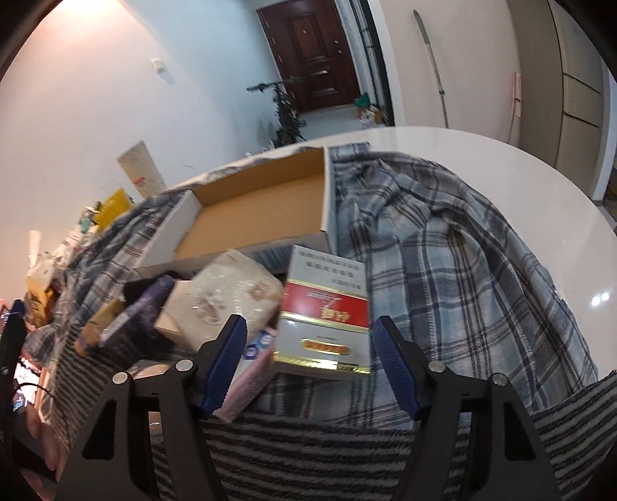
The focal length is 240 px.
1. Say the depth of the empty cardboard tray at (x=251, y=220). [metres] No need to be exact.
0.30 m
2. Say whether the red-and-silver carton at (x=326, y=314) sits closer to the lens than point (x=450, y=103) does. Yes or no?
Yes
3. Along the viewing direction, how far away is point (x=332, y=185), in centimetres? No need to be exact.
25 cm
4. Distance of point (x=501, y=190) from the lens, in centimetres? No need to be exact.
22 cm
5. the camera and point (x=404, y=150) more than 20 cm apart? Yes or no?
Yes
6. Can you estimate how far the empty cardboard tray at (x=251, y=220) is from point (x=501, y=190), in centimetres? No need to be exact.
34 cm
